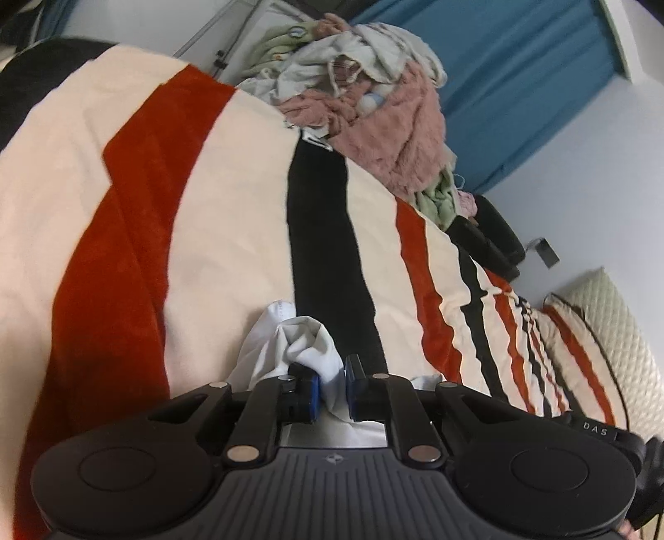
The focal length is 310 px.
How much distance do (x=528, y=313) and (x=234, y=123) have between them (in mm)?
1070

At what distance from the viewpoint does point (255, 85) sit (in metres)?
0.894

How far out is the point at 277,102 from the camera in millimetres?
902

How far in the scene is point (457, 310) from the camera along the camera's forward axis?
529 millimetres

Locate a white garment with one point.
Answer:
(291, 337)

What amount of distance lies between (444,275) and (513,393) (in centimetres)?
29.4

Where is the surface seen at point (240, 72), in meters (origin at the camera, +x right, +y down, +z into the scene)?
(-0.413, -0.953, 1.052)

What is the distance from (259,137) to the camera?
346mm

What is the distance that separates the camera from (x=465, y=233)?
4.098ft

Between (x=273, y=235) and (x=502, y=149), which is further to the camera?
(x=502, y=149)

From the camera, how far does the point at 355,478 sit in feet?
0.180

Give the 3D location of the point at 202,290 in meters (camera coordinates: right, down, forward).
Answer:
(-0.087, 0.000, 0.192)

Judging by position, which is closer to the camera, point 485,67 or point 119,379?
point 119,379

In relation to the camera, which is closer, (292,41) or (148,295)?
(148,295)

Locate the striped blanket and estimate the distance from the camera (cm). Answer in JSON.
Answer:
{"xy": [233, 216], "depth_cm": 25.6}

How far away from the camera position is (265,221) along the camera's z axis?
281 mm

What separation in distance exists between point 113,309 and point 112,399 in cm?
5.0

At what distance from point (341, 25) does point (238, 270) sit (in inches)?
45.54

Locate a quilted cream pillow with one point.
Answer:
(610, 332)

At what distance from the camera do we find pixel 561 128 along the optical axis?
5.102 feet
